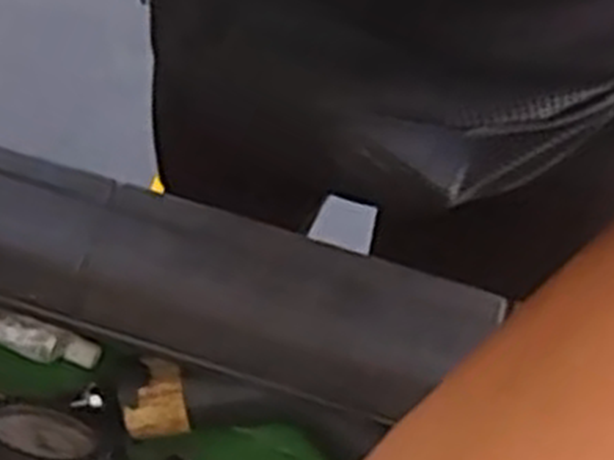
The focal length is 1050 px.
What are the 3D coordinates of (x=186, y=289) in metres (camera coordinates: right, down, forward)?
(-0.057, 0.028, 0.491)

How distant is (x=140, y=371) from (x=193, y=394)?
31 mm

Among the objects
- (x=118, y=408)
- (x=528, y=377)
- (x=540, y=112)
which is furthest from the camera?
(x=118, y=408)

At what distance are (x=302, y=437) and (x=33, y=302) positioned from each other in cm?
17.1

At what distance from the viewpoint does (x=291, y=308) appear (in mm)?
495

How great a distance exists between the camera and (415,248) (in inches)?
31.79

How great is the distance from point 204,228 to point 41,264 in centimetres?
8.0

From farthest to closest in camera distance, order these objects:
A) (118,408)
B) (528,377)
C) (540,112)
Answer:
(118,408) → (540,112) → (528,377)

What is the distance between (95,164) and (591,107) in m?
0.951

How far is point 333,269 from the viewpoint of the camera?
505 mm

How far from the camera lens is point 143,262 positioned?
49.1 centimetres

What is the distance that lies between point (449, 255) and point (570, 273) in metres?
0.402

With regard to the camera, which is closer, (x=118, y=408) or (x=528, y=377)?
(x=528, y=377)

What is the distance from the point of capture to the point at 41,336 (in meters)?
0.559

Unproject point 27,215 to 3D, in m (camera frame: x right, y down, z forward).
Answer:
(-0.131, -0.007, 0.485)

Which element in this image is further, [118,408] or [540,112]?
[118,408]

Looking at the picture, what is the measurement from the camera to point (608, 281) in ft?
1.189

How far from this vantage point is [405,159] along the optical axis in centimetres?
52.8

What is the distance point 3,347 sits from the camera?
57.7 centimetres

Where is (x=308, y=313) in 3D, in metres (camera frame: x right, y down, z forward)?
(0.000, 0.039, 0.495)

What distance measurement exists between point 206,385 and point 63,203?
12.6 centimetres

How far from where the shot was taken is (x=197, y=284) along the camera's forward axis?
493 millimetres
